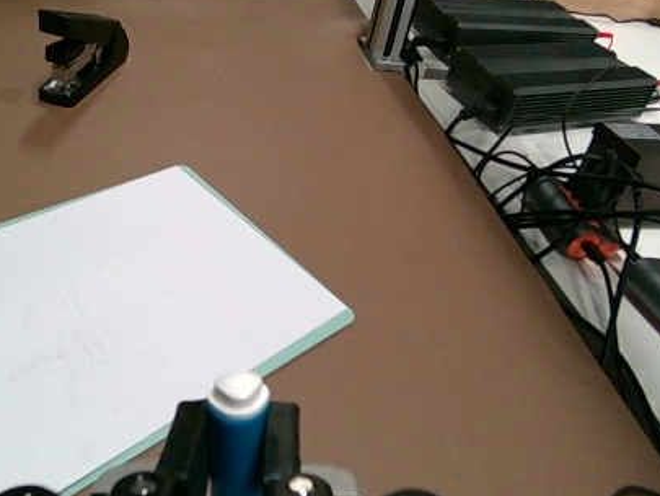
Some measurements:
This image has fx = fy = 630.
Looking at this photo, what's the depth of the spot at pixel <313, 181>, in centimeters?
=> 58.6
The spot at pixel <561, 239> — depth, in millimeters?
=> 569
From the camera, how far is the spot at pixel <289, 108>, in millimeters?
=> 684
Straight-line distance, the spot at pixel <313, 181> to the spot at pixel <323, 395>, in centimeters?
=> 23.7
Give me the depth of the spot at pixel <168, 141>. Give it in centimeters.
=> 58.9
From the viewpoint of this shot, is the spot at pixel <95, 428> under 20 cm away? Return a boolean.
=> false
